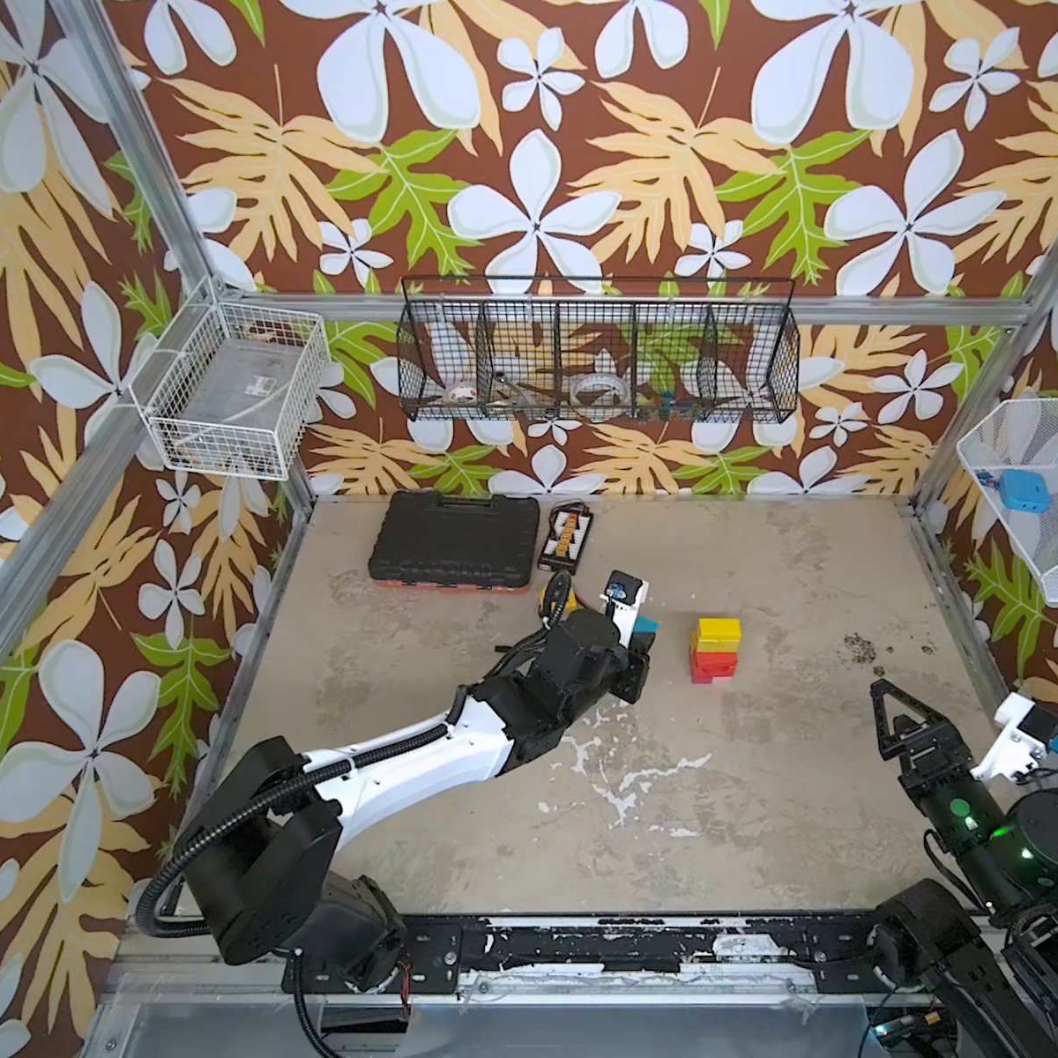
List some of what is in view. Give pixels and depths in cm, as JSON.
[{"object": "black wire basket", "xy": [559, 347], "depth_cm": 98.7}, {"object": "black tool case", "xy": [435, 541], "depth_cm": 110.5}, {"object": "blue object in basket", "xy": [1021, 488], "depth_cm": 87.8}, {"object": "white wire basket", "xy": [231, 388], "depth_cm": 86.9}]
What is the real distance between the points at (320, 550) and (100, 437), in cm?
47.2
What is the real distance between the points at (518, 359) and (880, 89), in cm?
56.5
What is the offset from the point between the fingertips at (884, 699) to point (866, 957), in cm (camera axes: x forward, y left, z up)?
5.4, -0.5, -30.0
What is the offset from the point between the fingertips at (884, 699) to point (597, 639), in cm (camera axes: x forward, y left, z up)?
-4.6, 29.8, 6.7
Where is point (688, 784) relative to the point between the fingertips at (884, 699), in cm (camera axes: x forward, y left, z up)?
22.4, 16.6, -16.4
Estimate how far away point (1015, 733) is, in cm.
58.1
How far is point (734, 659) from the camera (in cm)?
95.3
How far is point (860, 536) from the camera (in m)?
1.18
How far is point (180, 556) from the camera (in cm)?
88.6
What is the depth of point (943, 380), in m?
1.06
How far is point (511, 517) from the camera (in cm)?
114.3
